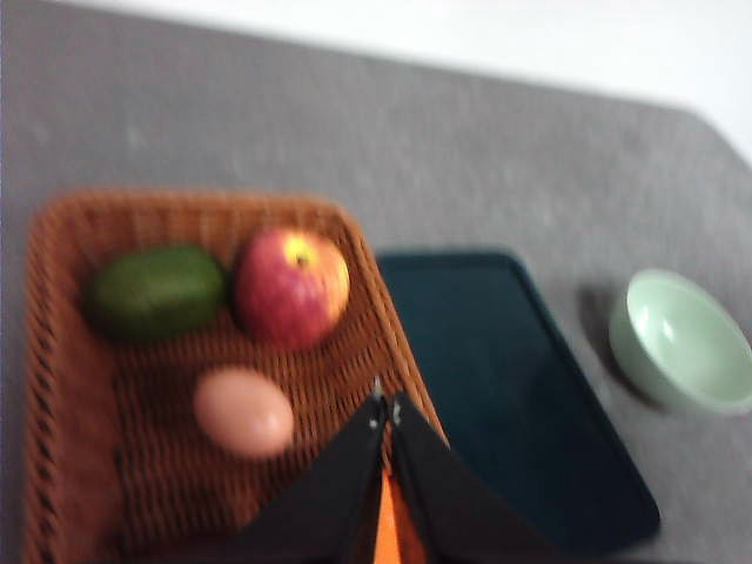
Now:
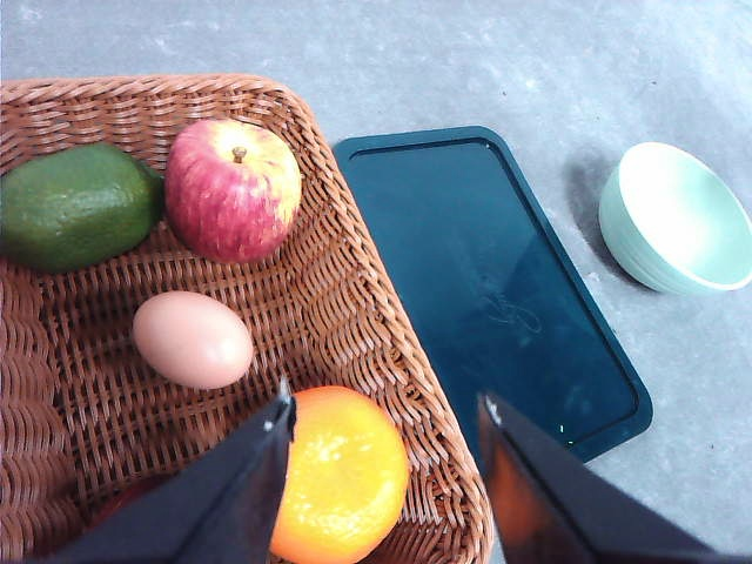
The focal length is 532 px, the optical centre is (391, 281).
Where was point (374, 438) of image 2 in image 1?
hidden
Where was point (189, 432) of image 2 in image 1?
[227, 499]
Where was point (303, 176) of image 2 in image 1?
[347, 280]
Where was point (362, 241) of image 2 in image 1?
[397, 337]
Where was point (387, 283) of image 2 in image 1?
[416, 375]
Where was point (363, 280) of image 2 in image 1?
[396, 370]
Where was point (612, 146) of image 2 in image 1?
[620, 276]
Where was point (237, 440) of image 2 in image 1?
on the gripper
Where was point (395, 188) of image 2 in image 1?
[423, 297]
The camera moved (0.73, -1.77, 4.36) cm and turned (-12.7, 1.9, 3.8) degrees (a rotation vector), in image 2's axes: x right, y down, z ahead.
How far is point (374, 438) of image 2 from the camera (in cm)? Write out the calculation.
Same point in image 1: hidden, so can't triangulate
Estimated depth ≈ 23.9 cm
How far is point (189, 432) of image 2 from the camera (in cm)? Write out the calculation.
Same point in image 1: (227, 499)
Lens distortion: small
With the camera's turn undone = (227, 499) rotated by (12.7, -1.9, -3.8) degrees = (229, 382)
Shift in y = 382 - 432 = -50 px
Pixels from centre = 382 - 281 = 101 px
Depth = (focal length * move down - pixels from centre * move ahead) / shift = (532 * (-1.77) - 101 * 4.36) / (-50) = (-941.64 - 440.36) / (-50) = -1382 / (-50) = 27.6 cm
